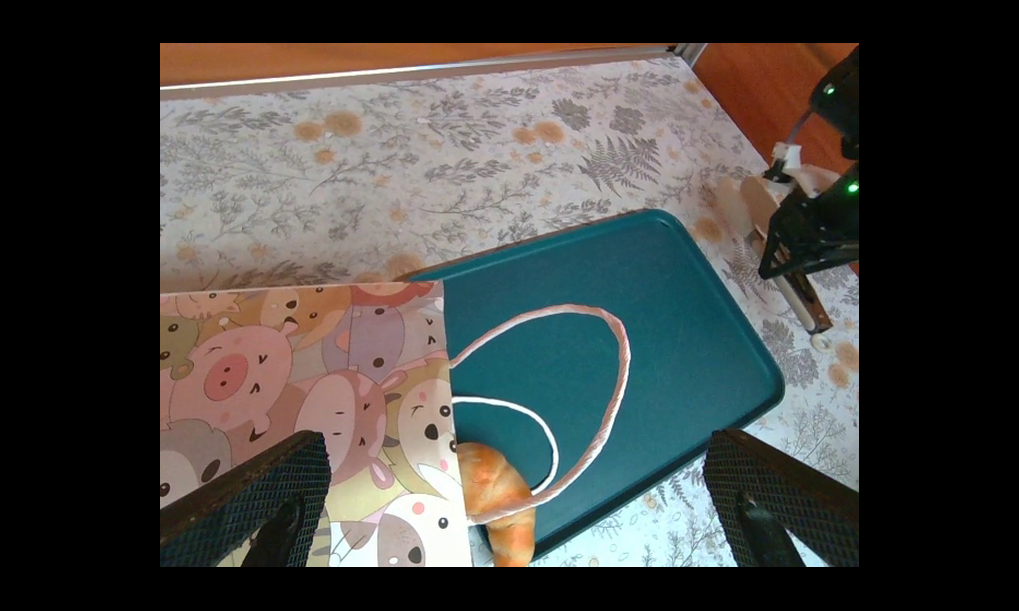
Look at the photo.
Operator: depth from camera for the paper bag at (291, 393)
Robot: Around 20.3 centimetres.
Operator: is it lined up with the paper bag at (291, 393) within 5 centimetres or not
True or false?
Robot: False.
